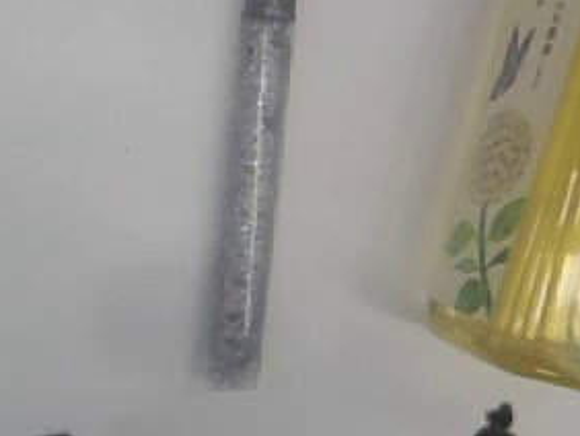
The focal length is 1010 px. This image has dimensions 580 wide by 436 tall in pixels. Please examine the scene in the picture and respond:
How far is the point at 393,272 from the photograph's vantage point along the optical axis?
280mm

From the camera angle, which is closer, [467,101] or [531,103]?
[531,103]

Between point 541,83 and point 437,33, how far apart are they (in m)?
0.044

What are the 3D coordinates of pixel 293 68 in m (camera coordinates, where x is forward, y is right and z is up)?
(0.269, 0.001, 0.039)

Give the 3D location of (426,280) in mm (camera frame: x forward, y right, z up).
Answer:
(283, 38, -18)

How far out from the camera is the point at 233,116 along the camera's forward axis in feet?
0.858

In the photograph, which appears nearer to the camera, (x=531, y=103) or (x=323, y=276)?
(x=531, y=103)

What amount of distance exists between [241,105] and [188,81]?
0.054 feet

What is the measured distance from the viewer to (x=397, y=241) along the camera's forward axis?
280mm

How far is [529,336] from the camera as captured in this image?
9.23 inches

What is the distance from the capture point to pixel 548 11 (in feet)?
0.808

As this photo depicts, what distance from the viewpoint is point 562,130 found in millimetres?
235

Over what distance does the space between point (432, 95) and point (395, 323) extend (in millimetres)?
64

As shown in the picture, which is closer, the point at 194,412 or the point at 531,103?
the point at 531,103

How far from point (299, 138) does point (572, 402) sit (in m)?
0.112

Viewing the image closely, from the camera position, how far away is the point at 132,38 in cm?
25.8

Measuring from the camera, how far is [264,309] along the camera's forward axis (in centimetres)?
26.3

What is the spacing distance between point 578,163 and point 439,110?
0.179 feet

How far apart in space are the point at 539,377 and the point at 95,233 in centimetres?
11.5

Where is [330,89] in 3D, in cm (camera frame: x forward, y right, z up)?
(27.2, 1.1, 3.4)

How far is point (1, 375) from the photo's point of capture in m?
0.257
